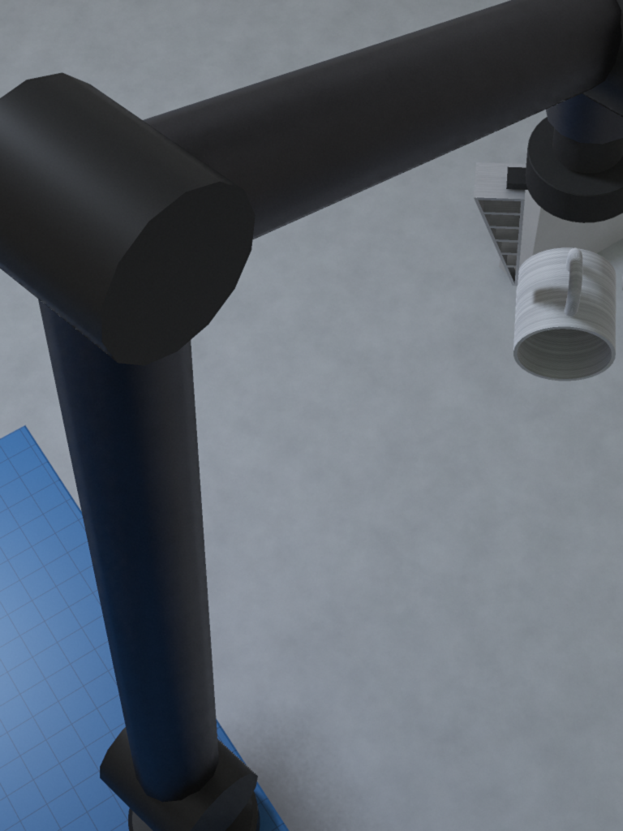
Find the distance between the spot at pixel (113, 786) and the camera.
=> Looks like 97.8 centimeters.
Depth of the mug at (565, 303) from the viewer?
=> Close to 101.4 centimeters.
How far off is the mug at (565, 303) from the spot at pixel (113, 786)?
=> I get 50.5 centimeters.
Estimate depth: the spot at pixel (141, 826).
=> Somewhere near 106.5 centimeters.
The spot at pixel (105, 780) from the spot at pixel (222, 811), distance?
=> Somewhere around 9.3 centimeters.
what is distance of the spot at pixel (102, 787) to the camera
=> That's 111.9 centimeters.
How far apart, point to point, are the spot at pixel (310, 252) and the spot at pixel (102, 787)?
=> approx 128.4 centimeters
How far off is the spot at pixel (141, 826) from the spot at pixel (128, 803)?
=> I'd say 10.3 centimeters.
